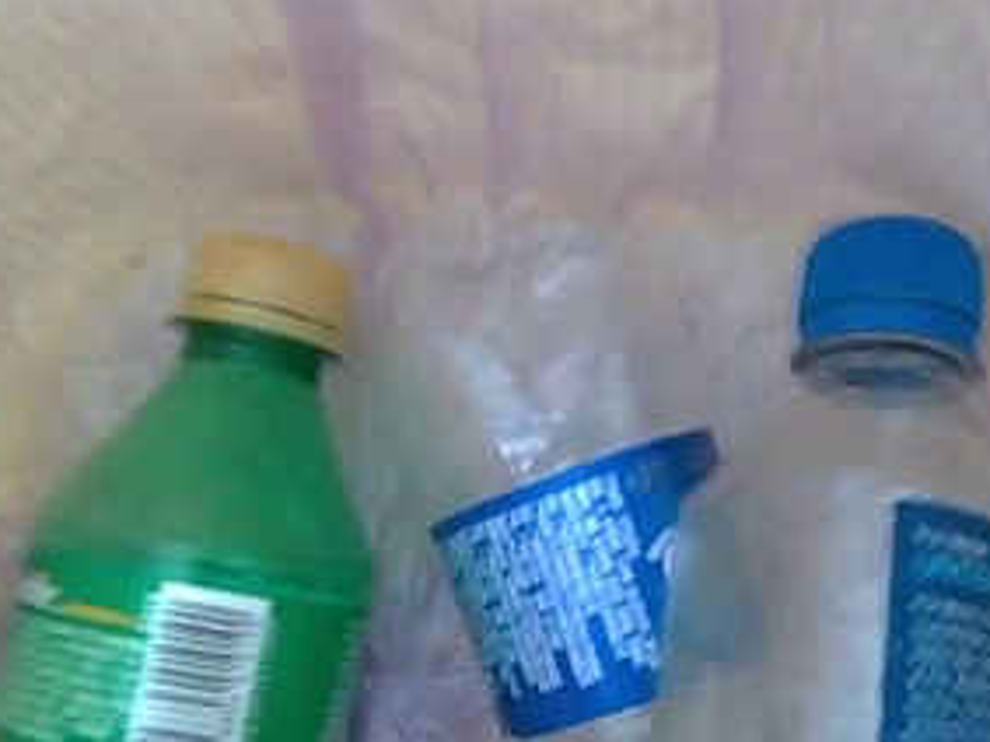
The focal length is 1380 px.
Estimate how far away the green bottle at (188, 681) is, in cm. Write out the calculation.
True size ~ 5.8 cm
Edges: (9, 645), (345, 714)
Apparent size = sqrt((345 - 9)**2 + (714 - 645)**2) = 343 px
Depth = focal length * true size / apparent size = 1380 * 5.8 / 343 = 23.3 cm
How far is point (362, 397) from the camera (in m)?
0.277
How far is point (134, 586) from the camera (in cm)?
22.6
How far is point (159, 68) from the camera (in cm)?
21.8
